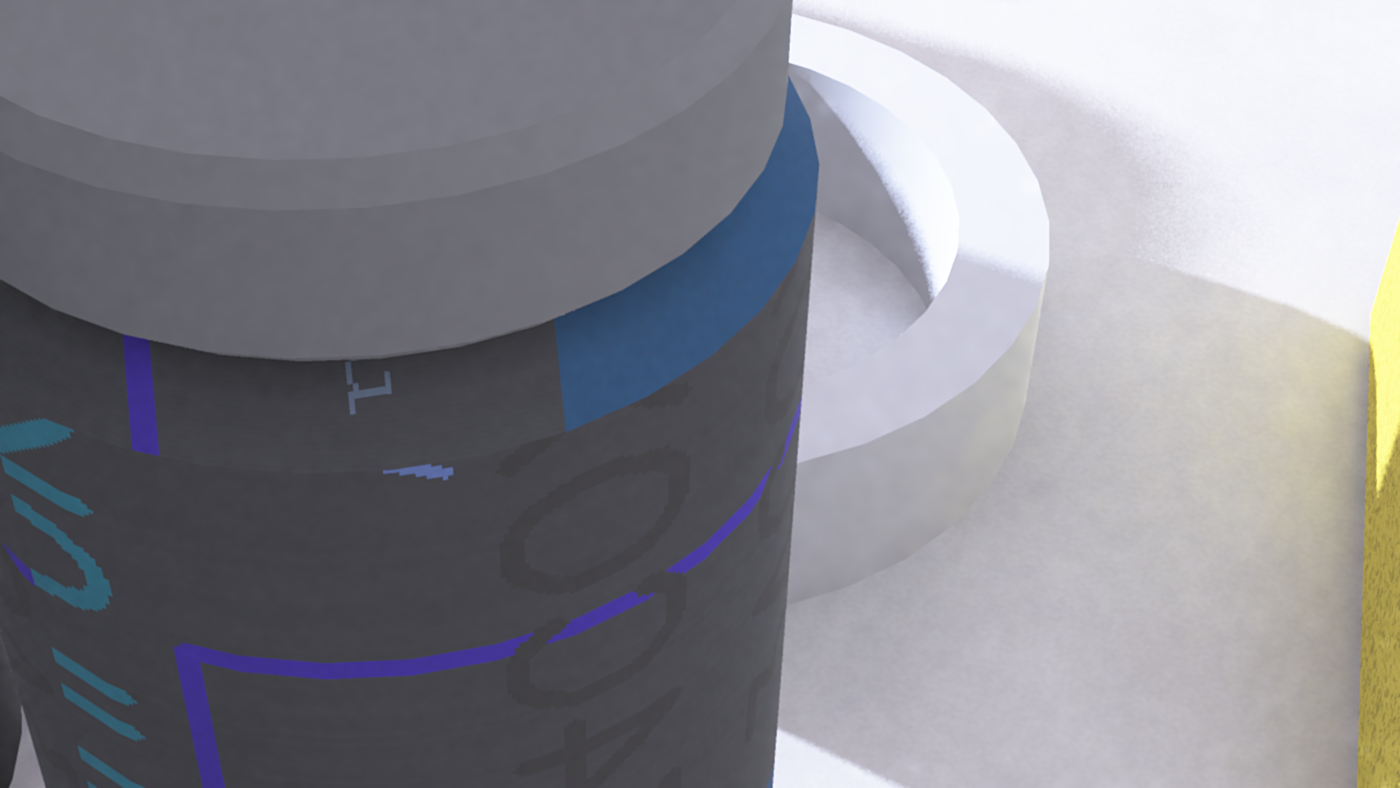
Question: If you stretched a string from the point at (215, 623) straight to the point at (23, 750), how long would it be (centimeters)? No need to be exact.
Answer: 12

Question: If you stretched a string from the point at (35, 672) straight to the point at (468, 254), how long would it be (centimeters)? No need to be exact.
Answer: 6

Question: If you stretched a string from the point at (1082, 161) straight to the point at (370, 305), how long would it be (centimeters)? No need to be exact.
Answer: 22

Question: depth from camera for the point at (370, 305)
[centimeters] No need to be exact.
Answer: 13

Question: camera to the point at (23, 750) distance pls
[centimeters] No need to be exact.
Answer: 25

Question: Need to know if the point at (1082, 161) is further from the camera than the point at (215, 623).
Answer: yes

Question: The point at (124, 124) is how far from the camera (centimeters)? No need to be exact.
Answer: 12

